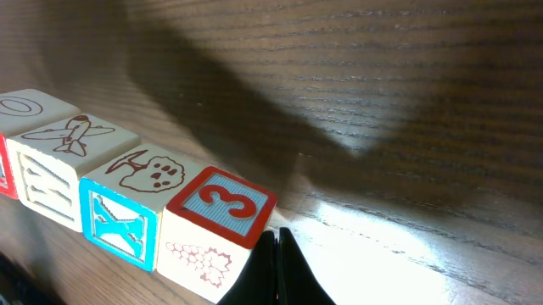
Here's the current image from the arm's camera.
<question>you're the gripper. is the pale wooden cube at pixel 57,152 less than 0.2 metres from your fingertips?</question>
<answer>Yes</answer>
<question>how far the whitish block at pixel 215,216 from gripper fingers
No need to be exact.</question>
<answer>2 centimetres</answer>
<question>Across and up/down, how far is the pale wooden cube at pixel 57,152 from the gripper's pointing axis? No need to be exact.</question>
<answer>Left by 8 centimetres and up by 3 centimetres</answer>
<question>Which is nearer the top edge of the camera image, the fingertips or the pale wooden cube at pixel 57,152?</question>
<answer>The pale wooden cube at pixel 57,152</answer>
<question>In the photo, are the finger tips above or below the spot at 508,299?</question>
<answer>Above</answer>
